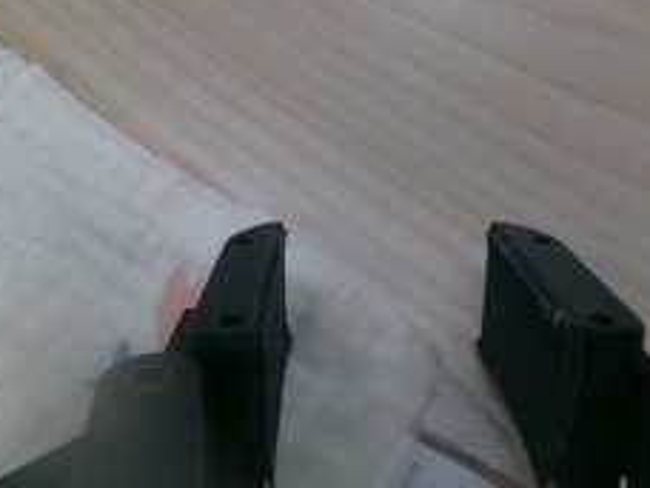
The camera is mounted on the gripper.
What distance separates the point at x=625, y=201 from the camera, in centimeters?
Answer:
11.9 centimeters
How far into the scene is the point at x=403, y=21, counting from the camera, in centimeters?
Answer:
14.8 centimeters
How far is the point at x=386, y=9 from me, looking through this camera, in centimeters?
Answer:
15.1 centimeters
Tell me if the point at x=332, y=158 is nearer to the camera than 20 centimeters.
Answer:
Yes
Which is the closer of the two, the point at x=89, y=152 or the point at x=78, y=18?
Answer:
The point at x=89, y=152
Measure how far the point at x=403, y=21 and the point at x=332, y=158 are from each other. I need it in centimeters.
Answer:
4.2 centimeters
